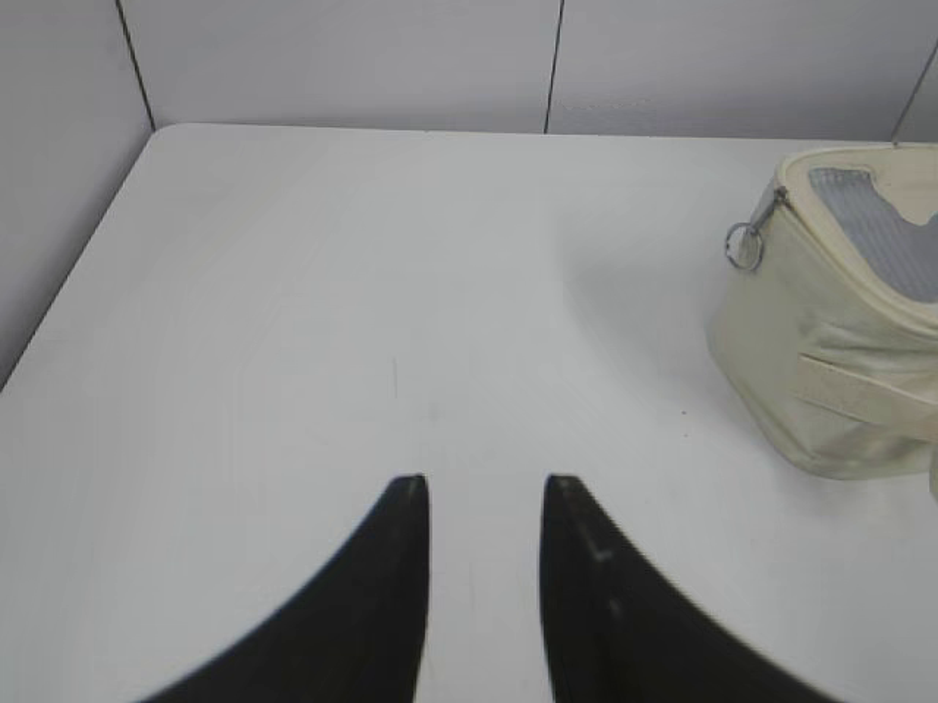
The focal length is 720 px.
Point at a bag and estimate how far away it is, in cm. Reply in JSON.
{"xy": [825, 322], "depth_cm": 37.8}
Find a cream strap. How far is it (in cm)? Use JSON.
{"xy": [858, 396], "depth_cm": 38.5}
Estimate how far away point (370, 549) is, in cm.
9.1
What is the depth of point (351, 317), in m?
0.523
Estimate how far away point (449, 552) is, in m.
0.396
